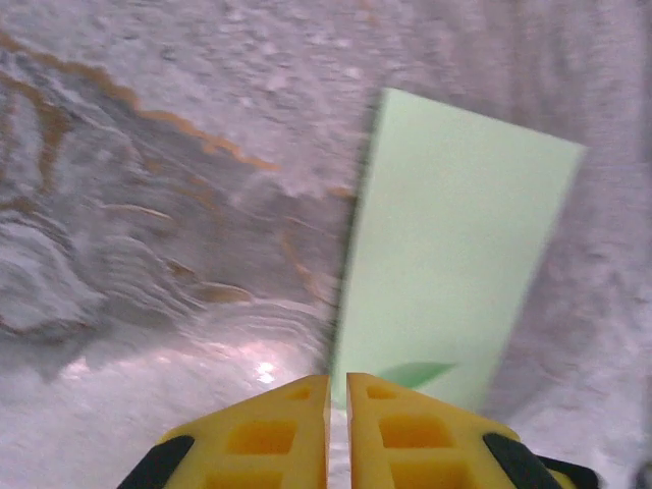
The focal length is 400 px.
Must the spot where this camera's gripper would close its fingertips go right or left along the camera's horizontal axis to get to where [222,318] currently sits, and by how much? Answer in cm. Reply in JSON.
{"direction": "left", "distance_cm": 3.1}

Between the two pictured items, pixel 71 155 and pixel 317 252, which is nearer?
pixel 71 155

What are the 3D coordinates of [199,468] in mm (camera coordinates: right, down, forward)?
(-18, 31, 55)

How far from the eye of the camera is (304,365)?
0.426 feet

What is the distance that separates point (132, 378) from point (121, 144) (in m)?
0.058

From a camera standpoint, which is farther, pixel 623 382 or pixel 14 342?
pixel 623 382

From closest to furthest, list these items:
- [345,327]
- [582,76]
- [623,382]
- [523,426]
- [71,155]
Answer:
[71,155], [345,327], [582,76], [523,426], [623,382]

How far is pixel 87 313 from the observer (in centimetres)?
9.0

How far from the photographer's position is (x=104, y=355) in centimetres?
9.5

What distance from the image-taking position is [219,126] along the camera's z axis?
0.093 metres

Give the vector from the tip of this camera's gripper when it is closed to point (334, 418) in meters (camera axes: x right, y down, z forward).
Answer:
(0.000, 0.028, 0.053)

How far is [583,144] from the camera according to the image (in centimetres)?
18.0

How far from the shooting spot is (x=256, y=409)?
0.072m

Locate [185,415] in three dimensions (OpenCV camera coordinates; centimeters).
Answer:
(-4.1, 4.8, 11.2)

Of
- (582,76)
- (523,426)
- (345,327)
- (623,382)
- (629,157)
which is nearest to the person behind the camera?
(345,327)

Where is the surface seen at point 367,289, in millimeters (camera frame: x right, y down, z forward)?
(12, 15, 135)

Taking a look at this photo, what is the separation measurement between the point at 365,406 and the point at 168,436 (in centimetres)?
3.3

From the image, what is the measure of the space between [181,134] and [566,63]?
0.494 ft

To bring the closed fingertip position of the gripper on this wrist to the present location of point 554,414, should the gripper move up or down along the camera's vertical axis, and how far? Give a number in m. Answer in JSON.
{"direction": "down", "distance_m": 0.076}

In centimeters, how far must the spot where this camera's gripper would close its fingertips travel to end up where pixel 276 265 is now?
3.9

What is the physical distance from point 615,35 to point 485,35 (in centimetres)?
8.3

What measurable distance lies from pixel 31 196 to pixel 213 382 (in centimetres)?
6.6

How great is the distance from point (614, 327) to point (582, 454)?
0.121m

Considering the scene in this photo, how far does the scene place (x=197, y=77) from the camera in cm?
8.8

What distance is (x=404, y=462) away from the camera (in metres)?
0.057

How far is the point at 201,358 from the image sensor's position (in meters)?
0.109

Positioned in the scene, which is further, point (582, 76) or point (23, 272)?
point (582, 76)
